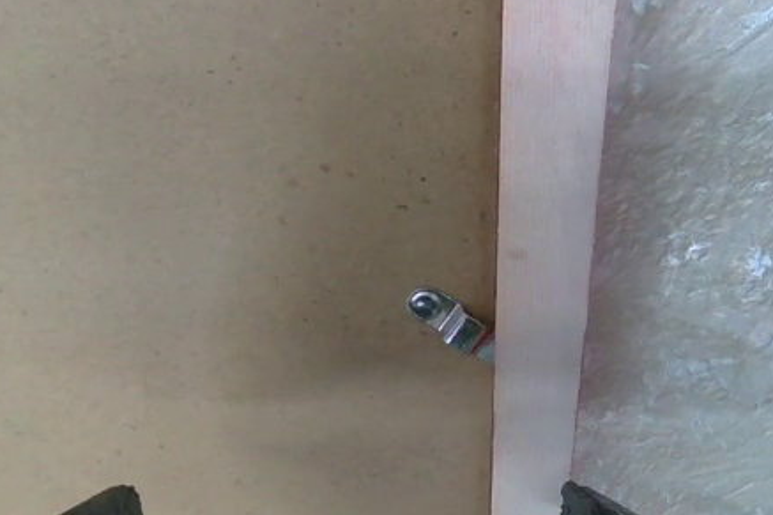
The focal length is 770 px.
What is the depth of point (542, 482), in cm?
17.8
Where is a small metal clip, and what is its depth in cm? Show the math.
Location: (436, 308)
Endpoints: (412, 290), (492, 355)
Size in pixels = sqrt((492 - 412)**2 + (355 - 290)**2) = 103 px
Physical size ~ 2.2 cm
Distance from the camera = focal length * physical size / size in pixels = 770 * 2.2 / 103 = 16.4 cm
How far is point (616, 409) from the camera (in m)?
0.17
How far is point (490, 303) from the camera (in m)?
0.16
